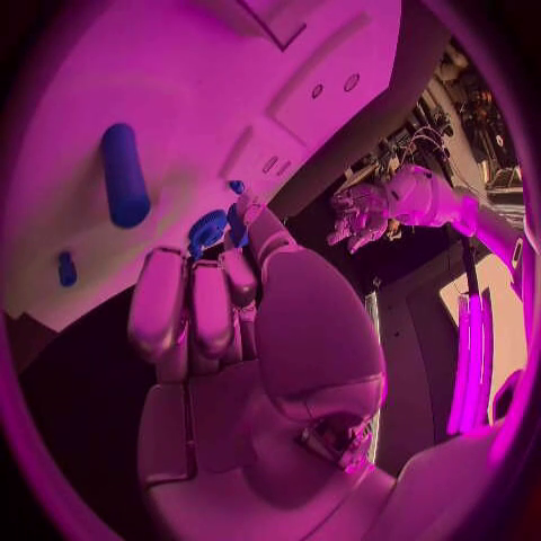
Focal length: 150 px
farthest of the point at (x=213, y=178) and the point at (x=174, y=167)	point at (x=213, y=178)
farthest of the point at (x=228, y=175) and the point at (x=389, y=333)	point at (x=389, y=333)
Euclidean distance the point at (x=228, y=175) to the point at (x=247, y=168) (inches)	0.9
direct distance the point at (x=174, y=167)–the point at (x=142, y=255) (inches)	4.2
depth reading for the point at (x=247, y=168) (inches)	5.7
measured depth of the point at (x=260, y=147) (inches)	5.1
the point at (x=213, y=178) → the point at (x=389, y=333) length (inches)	95.0
